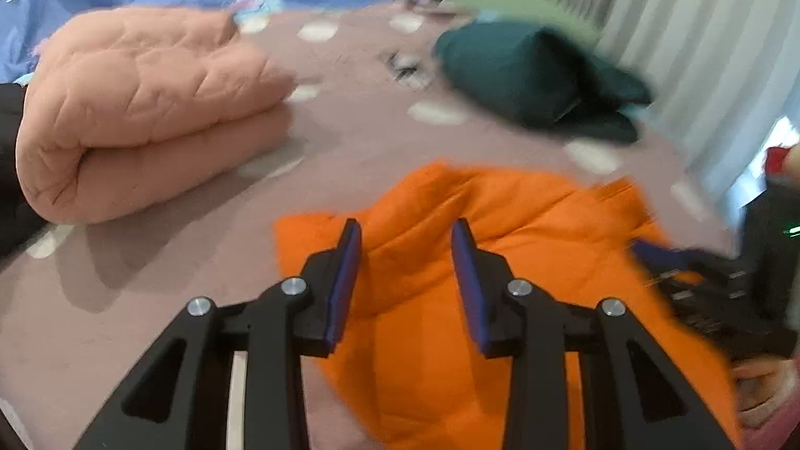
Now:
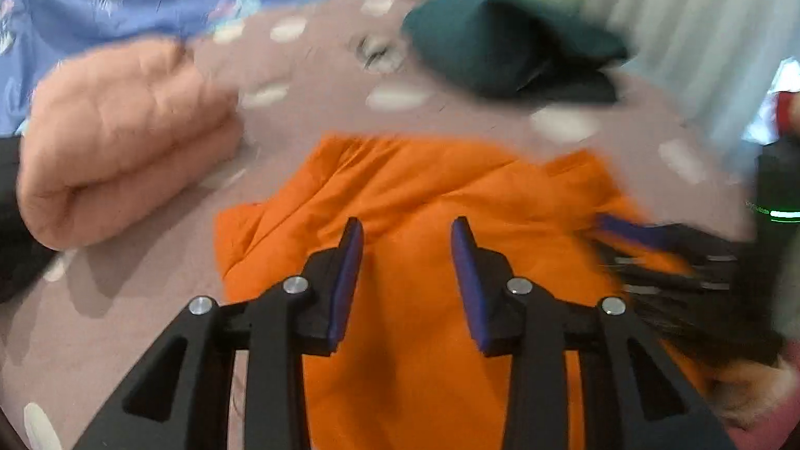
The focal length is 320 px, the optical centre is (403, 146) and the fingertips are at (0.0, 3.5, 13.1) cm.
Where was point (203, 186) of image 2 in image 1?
[242, 175]
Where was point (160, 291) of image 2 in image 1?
[181, 289]
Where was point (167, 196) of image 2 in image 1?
[201, 179]
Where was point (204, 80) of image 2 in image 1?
[266, 55]
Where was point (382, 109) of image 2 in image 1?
[429, 122]
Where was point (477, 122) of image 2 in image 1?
[520, 146]
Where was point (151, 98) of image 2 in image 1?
[198, 63]
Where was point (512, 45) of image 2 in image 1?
[556, 78]
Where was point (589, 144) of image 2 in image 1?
[622, 174]
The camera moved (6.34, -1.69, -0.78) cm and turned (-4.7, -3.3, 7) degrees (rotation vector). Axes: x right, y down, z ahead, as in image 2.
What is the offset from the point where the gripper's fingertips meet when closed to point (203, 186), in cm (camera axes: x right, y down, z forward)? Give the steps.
Match in image 1: (242, 175)
Lens distortion: too large to triangulate
Estimated depth ~ 22.8 cm
Right of the camera ~ -16.6 cm
Down from the camera ~ 3.3 cm
From the fingertips = (right, down, depth) - fingertips = (-16.6, 3.3, 22.8) - (0.0, 3.5, 13.1) = (-16.6, -0.2, 9.7) cm
Between the fingers? no
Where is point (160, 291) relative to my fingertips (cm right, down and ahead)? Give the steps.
Match in image 1: (181, 289)
Lens distortion: too large to triangulate
Estimated depth ~ 16.3 cm
Right of the camera ~ -17.5 cm
Down from the camera ~ 10.5 cm
From the fingertips = (right, down, depth) - fingertips = (-17.5, 10.5, 16.3) - (0.0, 3.5, 13.1) = (-17.5, 7.0, 3.2) cm
Between the fingers? no
